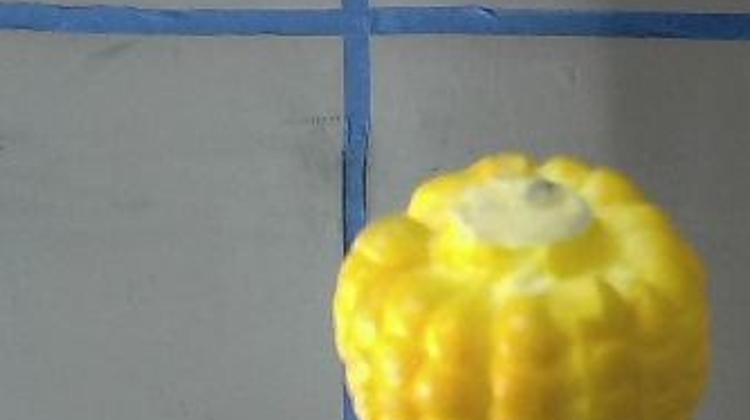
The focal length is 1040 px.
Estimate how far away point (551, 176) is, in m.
0.14
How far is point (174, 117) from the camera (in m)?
0.41
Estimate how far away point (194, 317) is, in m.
0.42
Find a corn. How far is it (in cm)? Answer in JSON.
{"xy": [522, 317], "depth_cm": 12.1}
